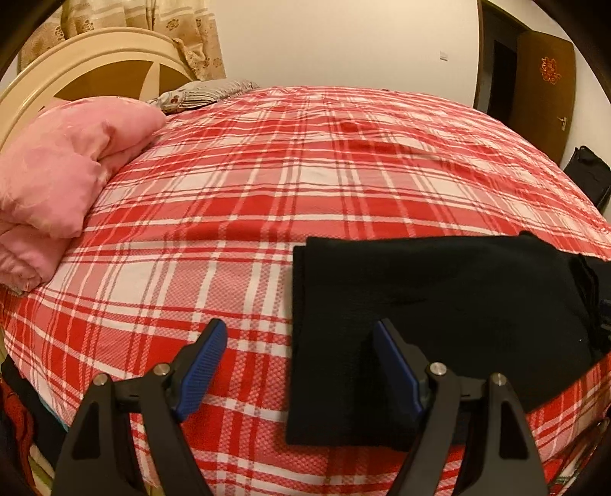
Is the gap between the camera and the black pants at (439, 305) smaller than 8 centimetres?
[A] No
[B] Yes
A

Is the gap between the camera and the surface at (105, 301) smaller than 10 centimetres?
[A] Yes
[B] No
B

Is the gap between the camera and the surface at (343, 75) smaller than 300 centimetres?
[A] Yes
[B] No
A

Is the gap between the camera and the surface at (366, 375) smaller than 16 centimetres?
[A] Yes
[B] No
A

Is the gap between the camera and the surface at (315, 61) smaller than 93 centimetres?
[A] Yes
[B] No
B

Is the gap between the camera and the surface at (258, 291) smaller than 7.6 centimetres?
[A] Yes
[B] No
B

